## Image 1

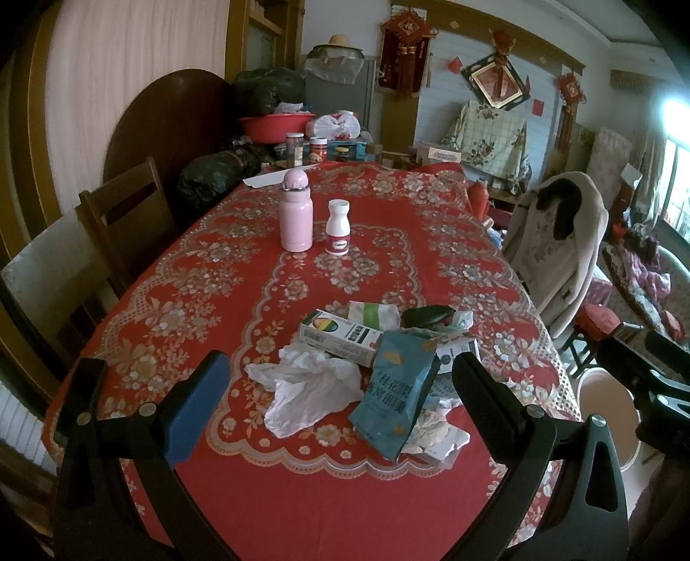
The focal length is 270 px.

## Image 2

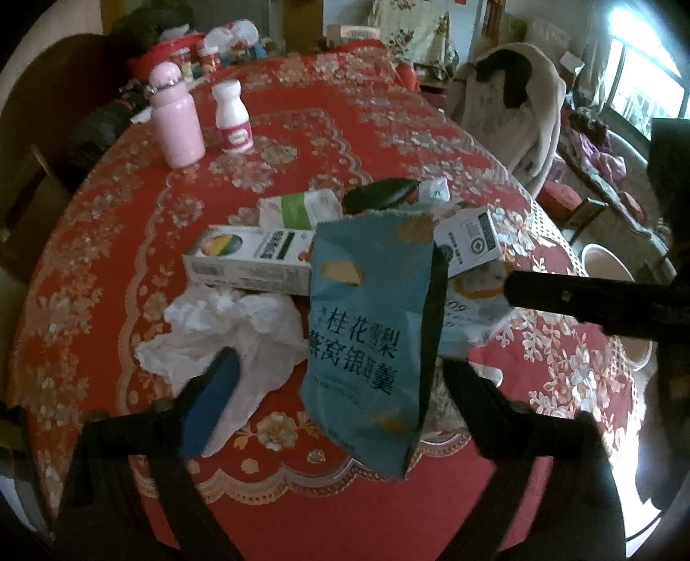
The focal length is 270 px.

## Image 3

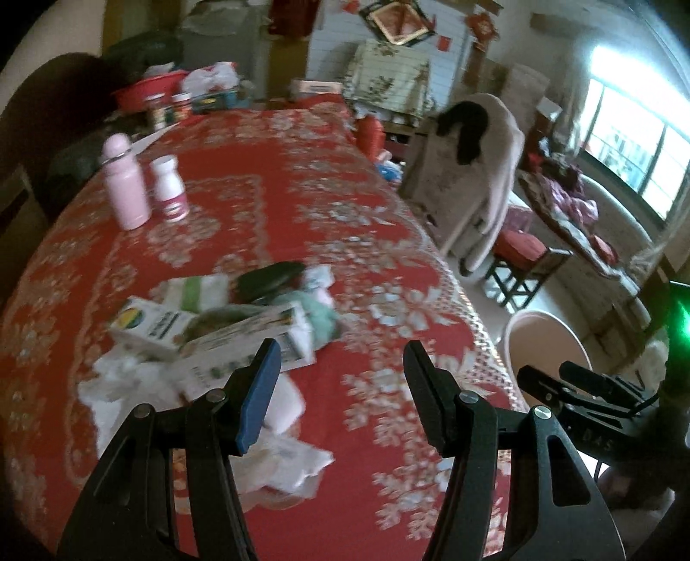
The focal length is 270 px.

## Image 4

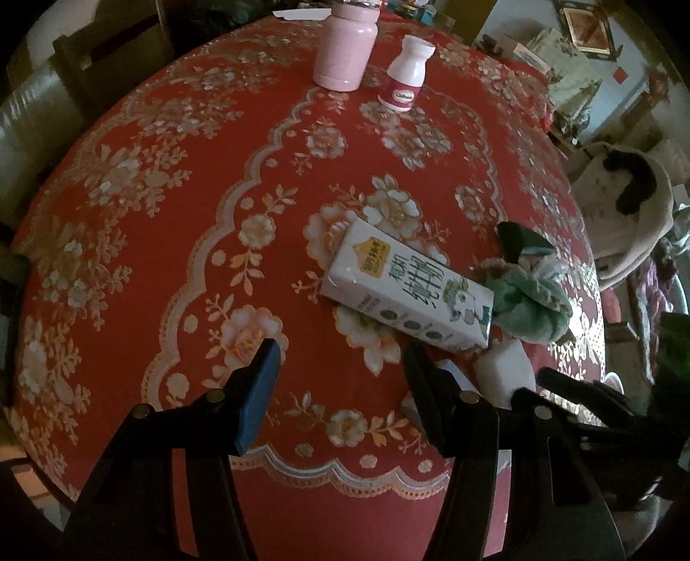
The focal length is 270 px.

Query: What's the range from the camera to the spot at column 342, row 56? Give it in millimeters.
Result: 240 mm
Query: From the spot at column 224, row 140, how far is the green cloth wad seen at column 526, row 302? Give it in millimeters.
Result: 316 mm
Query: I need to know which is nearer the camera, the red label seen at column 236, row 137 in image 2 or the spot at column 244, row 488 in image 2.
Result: The spot at column 244, row 488 in image 2
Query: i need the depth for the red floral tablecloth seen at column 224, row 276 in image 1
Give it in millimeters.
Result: 471 mm
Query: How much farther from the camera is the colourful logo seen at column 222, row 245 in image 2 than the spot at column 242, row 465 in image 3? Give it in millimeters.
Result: 56 mm
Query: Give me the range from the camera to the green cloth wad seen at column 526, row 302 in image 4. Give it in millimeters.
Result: 181 mm
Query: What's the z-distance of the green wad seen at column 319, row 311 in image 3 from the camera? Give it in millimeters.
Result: 246 mm
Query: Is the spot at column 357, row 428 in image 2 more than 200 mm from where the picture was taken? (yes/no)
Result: No
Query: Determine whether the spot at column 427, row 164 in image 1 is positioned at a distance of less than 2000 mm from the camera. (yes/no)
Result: Yes
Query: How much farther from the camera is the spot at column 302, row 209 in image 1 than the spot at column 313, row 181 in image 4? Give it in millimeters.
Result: 273 mm
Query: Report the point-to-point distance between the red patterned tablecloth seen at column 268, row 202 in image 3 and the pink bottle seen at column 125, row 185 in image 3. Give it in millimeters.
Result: 259 mm
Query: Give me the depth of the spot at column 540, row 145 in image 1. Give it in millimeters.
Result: 2208 mm
